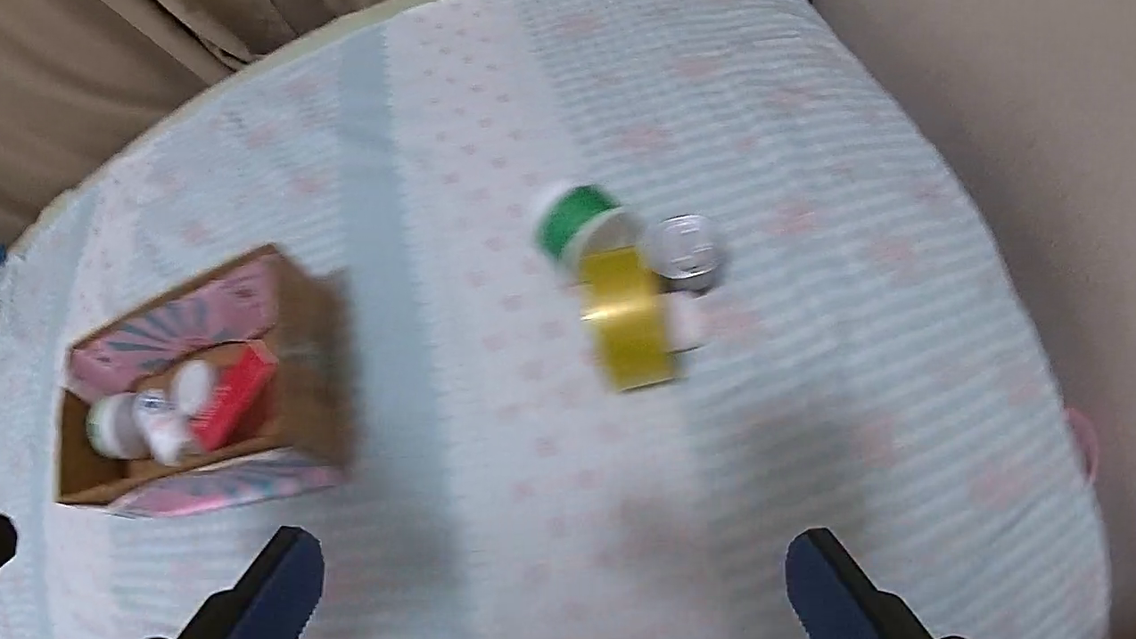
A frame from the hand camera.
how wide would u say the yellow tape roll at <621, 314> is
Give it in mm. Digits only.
45

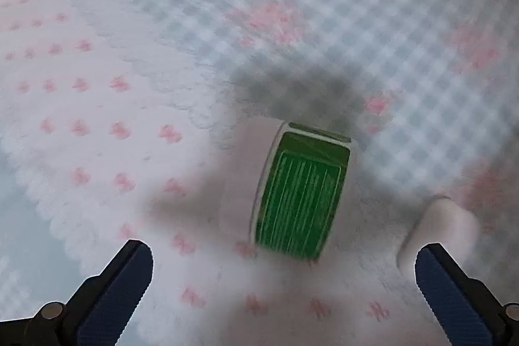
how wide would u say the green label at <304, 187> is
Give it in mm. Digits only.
32

